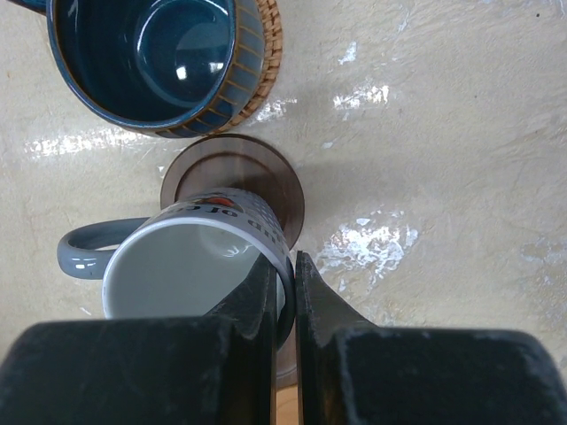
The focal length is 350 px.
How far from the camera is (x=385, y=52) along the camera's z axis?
0.194 m

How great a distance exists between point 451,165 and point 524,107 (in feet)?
0.166

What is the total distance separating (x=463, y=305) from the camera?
23.4 cm

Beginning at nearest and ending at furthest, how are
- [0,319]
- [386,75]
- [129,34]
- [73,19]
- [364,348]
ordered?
[364,348] < [73,19] < [129,34] < [386,75] < [0,319]

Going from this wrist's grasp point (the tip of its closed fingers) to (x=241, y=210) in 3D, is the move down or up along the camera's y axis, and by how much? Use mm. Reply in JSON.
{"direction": "up", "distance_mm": 21}

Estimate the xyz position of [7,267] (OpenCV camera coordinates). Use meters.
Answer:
(-0.199, 0.035, 0.242)

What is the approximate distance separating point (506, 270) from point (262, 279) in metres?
0.191

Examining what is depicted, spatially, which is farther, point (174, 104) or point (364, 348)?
point (174, 104)

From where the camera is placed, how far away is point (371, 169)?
8.34 inches

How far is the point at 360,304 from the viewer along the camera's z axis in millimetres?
237

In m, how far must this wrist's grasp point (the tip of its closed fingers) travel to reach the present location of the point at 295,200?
0.070

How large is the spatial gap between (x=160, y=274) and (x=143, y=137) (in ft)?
0.332

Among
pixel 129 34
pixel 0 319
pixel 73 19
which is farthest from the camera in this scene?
pixel 0 319

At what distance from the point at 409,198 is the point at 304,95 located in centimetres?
9.0

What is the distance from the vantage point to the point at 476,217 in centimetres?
21.7

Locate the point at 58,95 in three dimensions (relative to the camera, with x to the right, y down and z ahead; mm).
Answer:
(-141, -74, 208)

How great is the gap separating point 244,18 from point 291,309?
112mm

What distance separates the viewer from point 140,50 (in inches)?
7.23

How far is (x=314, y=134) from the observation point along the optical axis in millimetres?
208

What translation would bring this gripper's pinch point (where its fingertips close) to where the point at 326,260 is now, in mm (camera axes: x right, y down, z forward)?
(25, 10, 80)

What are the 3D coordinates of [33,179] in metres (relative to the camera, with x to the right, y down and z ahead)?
(-0.167, -0.025, 0.224)

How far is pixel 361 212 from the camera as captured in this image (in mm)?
220

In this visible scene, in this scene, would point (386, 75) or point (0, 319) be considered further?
point (0, 319)

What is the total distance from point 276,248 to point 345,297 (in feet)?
0.417

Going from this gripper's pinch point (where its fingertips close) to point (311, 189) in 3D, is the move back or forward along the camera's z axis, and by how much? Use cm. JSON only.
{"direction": "forward", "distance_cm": 6.8}

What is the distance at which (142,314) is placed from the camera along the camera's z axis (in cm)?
14.0
